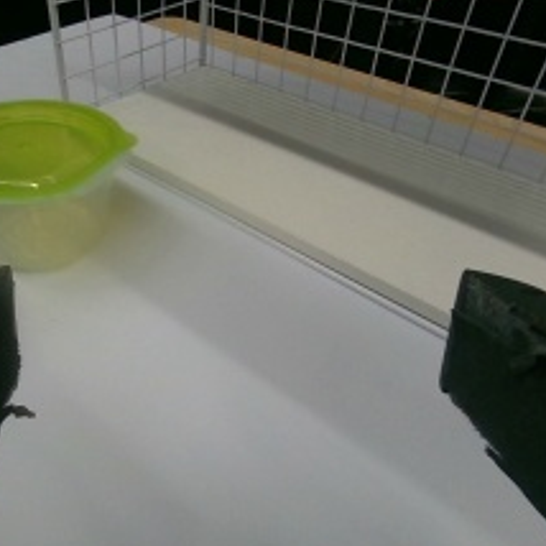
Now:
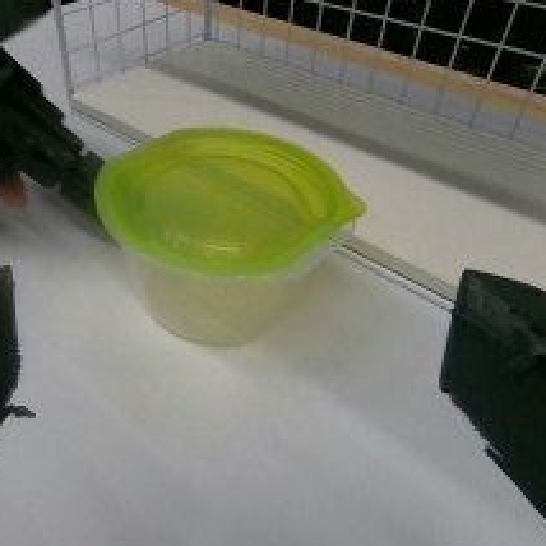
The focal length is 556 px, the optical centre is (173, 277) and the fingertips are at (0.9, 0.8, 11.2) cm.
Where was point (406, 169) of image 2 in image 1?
[399, 197]
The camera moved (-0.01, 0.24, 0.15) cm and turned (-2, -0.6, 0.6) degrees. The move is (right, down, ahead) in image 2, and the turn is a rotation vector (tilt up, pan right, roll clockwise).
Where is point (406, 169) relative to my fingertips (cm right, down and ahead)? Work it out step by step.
In image 1: (399, 197)
Lens distortion: small
With the camera's turn undone = (399, 197) rotated by (2, 0.6, -0.6) degrees = (406, 174)
Disparity in y = 174 - 169 = 5 px, too small to triangulate
Estimated depth ~ 33.3 cm
Right of the camera = (x - centre x) * depth / focal length = (406 - 173) * 33.3 / 556 = 14.0 cm
Down from the camera = (y - centre y) * depth / focal length = (169 - 277) * 33.3 / 556 = -6.5 cm
From the fingertips = (right, down, depth) - fingertips = (14.0, -6.5, 33.3) - (0.9, 0.8, 11.2) = (13.1, -7.3, 22.1) cm
Between the fingers? no
